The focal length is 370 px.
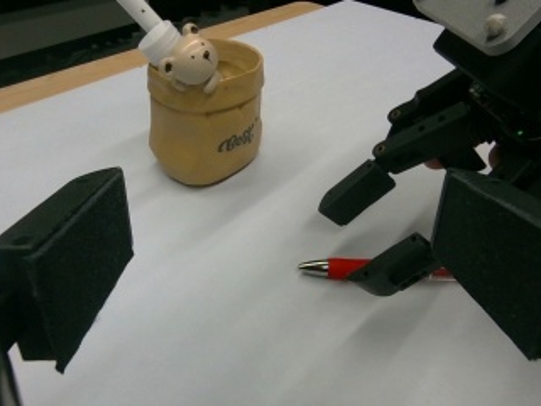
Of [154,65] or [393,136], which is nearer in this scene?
[393,136]

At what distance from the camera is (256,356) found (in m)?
0.179

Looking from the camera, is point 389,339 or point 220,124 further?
point 220,124

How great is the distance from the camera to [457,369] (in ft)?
0.581

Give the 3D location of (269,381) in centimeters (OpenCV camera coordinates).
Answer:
(-0.1, 8.3, 17.0)

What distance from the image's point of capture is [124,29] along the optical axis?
6.889ft

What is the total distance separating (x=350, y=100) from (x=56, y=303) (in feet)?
1.132

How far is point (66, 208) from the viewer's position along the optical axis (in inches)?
2.97

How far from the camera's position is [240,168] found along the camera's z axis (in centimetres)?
27.5

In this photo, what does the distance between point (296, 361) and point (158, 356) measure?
6.8 cm

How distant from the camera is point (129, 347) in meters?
0.179

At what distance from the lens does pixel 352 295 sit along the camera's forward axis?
20.5 centimetres

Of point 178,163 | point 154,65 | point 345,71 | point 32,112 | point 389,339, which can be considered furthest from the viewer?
point 345,71

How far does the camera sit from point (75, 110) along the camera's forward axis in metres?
0.340

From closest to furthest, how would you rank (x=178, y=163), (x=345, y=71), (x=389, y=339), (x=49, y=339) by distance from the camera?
(x=49, y=339), (x=389, y=339), (x=178, y=163), (x=345, y=71)

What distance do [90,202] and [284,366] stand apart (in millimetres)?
133

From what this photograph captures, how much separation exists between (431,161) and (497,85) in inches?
2.60

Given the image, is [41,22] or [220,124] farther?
[41,22]

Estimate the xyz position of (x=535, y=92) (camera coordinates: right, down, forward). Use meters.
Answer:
(0.098, -0.041, 0.140)

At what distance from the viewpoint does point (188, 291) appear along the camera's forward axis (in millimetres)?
204

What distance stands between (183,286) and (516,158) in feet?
0.564

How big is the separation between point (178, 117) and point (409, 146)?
13.8cm

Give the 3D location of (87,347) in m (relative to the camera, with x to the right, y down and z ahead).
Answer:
(-0.091, 0.072, 0.178)
